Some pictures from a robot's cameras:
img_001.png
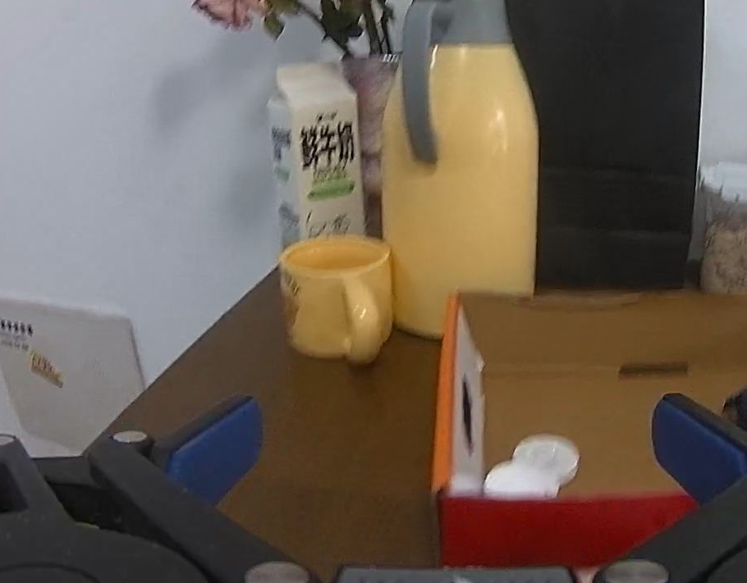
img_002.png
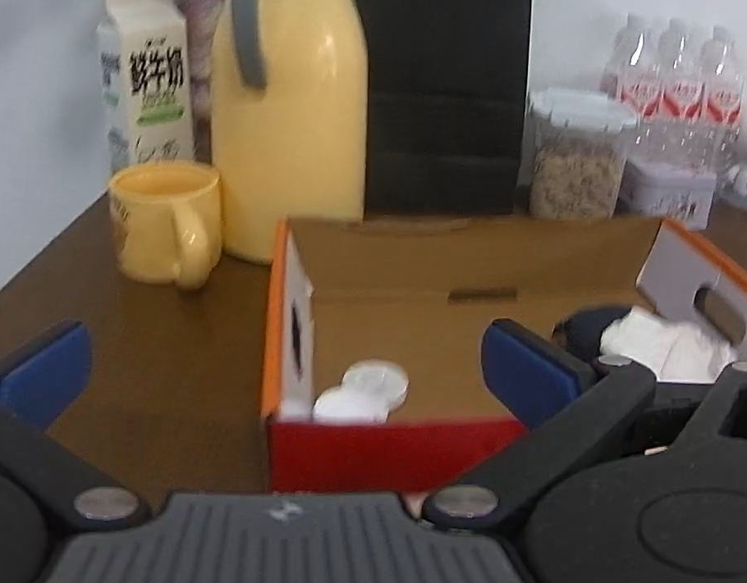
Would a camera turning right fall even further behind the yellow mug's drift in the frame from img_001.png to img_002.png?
yes
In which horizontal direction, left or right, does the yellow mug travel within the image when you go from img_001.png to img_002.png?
left
